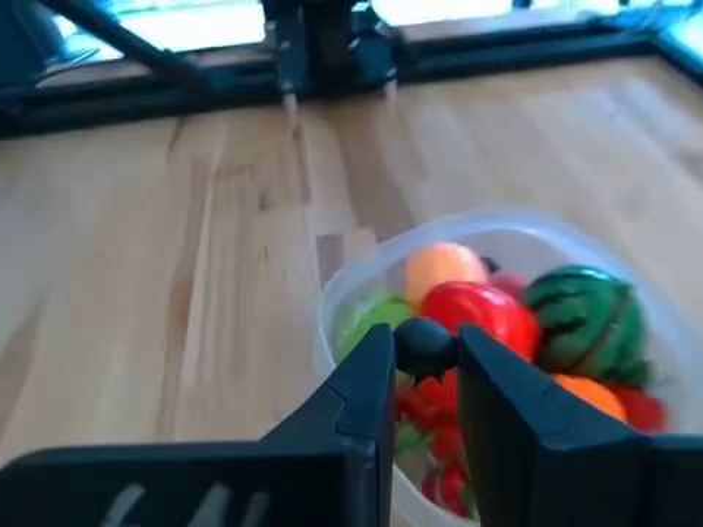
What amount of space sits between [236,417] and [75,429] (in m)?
0.09

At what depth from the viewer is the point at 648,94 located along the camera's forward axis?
47.1cm

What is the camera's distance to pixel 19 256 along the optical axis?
14.81 inches

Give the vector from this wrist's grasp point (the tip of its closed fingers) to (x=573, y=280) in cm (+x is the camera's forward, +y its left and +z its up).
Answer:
(11.6, -9.0, 1.1)

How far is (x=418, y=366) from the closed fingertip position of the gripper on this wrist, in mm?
6

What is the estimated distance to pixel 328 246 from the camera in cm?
34.6

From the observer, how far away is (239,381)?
0.908 ft

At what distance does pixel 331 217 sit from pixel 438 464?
0.21 metres

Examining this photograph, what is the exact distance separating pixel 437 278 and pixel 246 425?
12.9cm

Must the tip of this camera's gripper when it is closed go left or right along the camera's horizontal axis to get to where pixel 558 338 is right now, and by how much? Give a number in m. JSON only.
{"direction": "right", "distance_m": 0.077}

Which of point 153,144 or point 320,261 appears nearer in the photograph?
point 320,261

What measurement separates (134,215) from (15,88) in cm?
24.8

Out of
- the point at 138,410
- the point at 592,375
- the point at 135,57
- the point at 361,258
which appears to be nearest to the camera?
the point at 592,375

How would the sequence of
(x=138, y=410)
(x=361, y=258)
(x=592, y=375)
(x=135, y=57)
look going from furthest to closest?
1. (x=135, y=57)
2. (x=361, y=258)
3. (x=138, y=410)
4. (x=592, y=375)

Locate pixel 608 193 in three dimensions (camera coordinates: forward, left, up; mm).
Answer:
(360, -203, 55)

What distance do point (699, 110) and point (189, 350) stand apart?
1.663ft

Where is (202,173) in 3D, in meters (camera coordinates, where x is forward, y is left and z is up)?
(0.435, 0.132, 0.081)

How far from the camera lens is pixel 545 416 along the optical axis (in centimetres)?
6.3

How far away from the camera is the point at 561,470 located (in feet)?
0.17

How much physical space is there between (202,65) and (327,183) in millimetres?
271

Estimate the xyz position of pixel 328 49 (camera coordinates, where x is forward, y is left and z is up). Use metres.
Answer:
(0.495, 0.023, 0.223)

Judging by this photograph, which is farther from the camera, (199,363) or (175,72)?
(175,72)

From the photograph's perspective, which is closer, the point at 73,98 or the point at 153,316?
the point at 153,316

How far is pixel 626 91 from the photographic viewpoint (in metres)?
0.48

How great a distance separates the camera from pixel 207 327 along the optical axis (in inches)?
12.09

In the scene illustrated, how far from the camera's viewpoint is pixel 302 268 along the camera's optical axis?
33.5cm

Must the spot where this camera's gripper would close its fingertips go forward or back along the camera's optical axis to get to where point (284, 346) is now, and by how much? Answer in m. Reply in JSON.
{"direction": "forward", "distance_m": 0.183}
